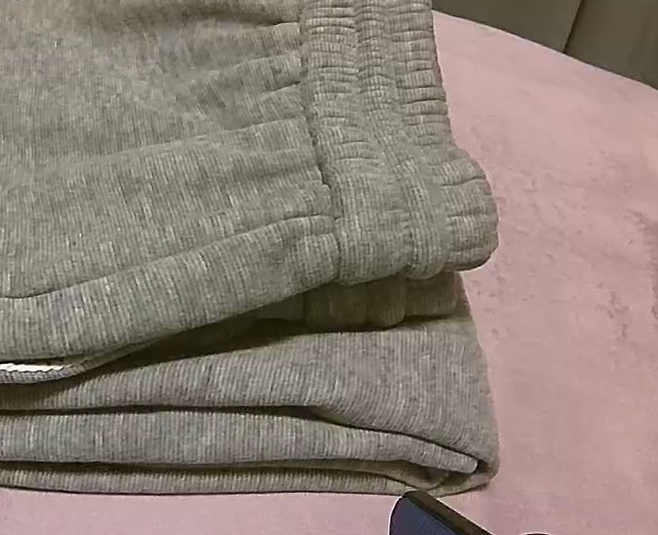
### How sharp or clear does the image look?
Fairly clear, slightly soft

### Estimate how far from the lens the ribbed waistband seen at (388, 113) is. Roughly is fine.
About 9 inches.

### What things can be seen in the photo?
Folded grey garment, pink fabric surface, dark tip at the bottom edge

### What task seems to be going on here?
Folding or handling clothing

